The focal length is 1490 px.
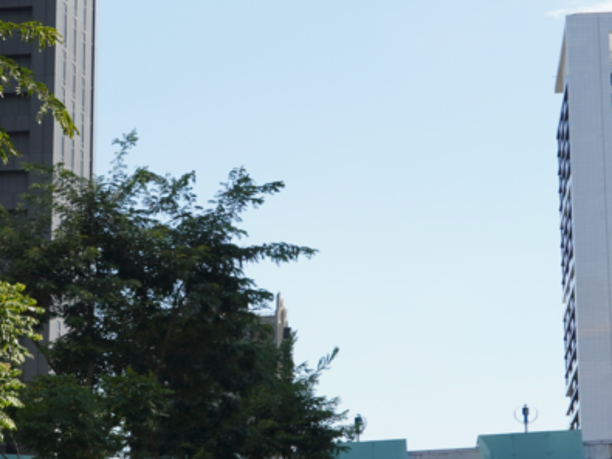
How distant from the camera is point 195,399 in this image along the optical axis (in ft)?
122

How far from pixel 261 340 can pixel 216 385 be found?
174cm

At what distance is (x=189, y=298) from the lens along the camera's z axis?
34.8 metres

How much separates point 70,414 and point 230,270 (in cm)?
755

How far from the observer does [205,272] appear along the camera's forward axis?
1399 inches

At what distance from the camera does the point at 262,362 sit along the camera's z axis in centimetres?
3874

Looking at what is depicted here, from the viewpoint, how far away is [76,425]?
1153 inches

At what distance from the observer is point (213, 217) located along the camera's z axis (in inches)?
1419

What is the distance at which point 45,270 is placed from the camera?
3459cm

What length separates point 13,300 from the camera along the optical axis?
2138 centimetres

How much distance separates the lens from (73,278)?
35061 millimetres

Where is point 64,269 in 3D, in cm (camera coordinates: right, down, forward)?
(-570, 93, 3482)

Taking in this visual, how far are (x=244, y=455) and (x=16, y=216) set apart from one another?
901 cm

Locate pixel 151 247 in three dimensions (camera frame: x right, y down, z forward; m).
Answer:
(-3.66, 0.42, 35.09)

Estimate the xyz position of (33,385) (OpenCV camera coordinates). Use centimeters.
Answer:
(-561, 321, 3030)

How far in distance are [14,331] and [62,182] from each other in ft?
47.8

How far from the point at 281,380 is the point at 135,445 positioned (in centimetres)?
530
